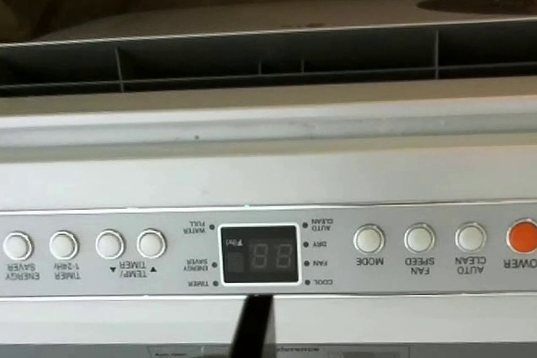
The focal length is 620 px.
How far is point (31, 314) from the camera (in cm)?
34.1
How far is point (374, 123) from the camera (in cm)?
31.9
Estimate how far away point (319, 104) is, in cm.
31.8
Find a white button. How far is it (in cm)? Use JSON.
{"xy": [18, 243], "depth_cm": 33.4}
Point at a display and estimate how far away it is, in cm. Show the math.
Pixel: (258, 247)
Endpoints: (222, 255), (299, 254)
Size in the image = √((299 - 222)² + (255 - 254)²) = 77 px
True size ≈ 4.1 cm
Depth = focal length × true size / size in the image = 620 × 4.1 / 77 = 33.0 cm
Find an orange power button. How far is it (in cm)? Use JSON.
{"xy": [523, 234], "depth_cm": 31.1}
